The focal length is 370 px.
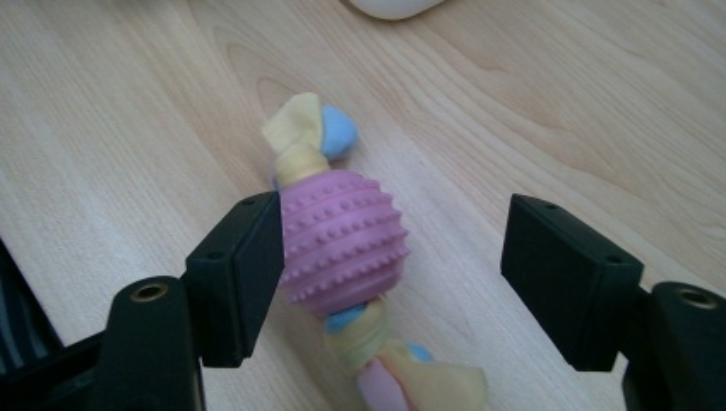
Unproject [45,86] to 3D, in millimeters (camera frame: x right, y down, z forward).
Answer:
(-159, -59, 185)

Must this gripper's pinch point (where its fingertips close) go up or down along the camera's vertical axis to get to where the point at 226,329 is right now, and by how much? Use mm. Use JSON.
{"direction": "down", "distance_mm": 17}

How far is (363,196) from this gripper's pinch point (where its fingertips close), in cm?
2.2

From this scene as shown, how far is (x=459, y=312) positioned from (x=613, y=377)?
0.078m

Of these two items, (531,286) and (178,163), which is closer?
(531,286)

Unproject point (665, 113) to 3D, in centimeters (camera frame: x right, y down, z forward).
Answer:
(19.5, -5.9, 23.8)

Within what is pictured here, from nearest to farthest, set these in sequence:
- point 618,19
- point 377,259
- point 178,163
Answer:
1. point 377,259
2. point 178,163
3. point 618,19

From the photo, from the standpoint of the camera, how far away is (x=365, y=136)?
20.0 cm

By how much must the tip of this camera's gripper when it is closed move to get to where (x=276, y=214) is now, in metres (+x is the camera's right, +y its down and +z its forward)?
(-0.030, -0.004, -0.019)

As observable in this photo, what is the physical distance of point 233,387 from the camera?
5.83 inches

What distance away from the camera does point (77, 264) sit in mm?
156

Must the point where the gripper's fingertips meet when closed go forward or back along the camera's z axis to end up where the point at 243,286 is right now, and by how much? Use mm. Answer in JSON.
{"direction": "back", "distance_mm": 42}

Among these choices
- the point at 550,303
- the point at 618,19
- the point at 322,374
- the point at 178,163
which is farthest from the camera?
the point at 618,19

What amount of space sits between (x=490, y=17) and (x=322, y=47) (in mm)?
117

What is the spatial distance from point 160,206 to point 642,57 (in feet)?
1.036

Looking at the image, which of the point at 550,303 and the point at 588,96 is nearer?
the point at 550,303

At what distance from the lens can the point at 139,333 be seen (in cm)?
5.7

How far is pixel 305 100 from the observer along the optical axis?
0.548ft

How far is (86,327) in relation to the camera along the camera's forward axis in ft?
0.486

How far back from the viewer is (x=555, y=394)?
16.5 centimetres

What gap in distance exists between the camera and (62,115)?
18.1cm

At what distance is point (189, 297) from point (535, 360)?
15.9 centimetres

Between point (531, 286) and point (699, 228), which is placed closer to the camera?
point (531, 286)

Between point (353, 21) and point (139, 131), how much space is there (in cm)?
13.8

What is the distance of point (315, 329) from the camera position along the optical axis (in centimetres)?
16.1

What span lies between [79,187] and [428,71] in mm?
192

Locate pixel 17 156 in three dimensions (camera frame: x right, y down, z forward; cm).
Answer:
(-15.8, -2.2, 17.0)
